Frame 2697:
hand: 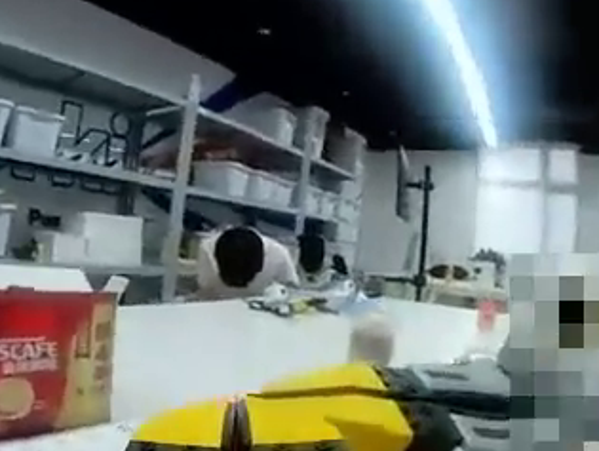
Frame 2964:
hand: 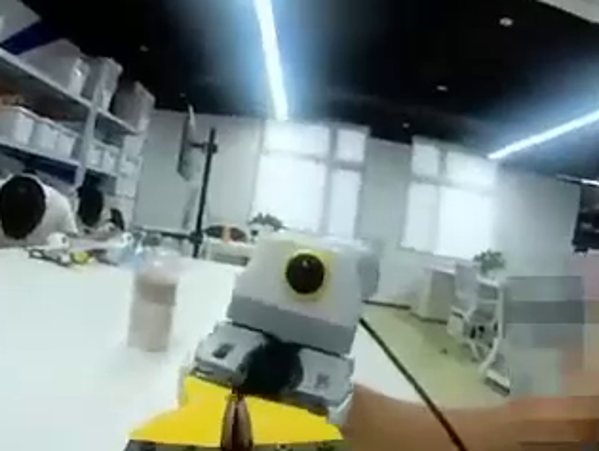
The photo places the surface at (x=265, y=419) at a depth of 0.3 ft.
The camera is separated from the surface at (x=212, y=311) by 3.1 ft.
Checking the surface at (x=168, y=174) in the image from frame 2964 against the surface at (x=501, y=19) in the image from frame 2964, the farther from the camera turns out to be the surface at (x=168, y=174) in the image from frame 2964.
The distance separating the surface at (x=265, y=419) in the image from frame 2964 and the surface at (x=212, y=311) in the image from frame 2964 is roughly 2.9 ft.
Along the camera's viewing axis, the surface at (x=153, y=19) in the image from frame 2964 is 10.0 ft out.
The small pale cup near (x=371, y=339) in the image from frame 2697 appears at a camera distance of 1.9 ft.
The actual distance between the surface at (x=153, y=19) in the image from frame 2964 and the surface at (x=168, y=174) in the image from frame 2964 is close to 7.0 ft.
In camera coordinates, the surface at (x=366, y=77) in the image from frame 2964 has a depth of 12.6 ft.
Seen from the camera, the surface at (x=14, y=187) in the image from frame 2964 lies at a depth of 4.7 ft.
